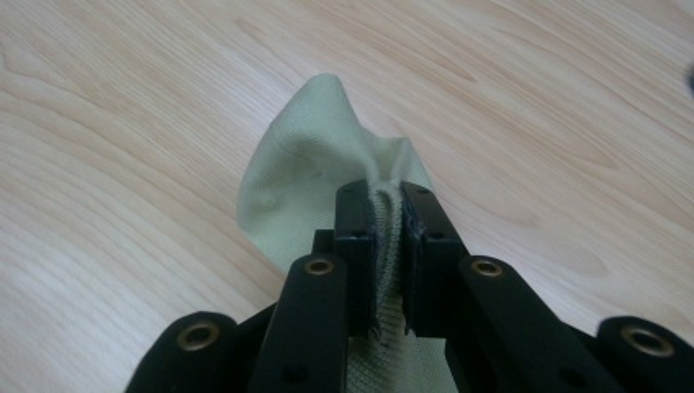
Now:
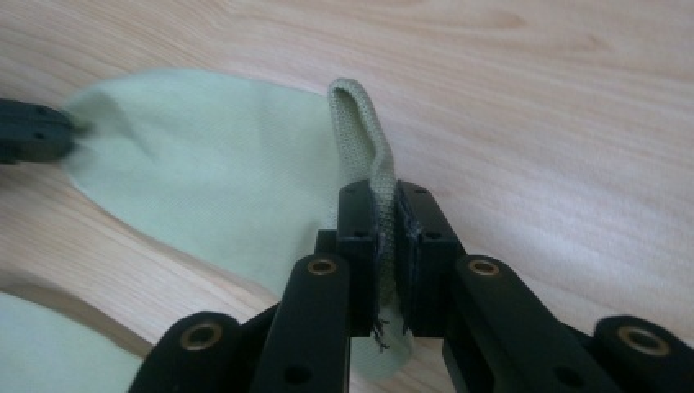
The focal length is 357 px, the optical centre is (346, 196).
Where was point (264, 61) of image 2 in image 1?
hidden
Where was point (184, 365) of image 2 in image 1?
on the gripper
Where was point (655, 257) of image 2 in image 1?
out of view
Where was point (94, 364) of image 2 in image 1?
out of view
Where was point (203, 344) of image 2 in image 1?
on the gripper
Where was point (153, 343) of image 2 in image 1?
out of view
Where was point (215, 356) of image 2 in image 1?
on the gripper
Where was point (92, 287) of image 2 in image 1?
out of view
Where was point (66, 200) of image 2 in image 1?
out of view
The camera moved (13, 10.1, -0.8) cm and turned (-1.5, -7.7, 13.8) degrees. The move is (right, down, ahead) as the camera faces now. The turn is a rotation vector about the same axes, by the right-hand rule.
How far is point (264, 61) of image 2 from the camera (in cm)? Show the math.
In image 1: hidden, so can't triangulate
Depth by eye ≈ 17.7 cm
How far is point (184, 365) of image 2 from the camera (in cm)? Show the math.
In image 1: it moves with the camera, so can't triangulate
Depth by eye ≈ 5.2 cm
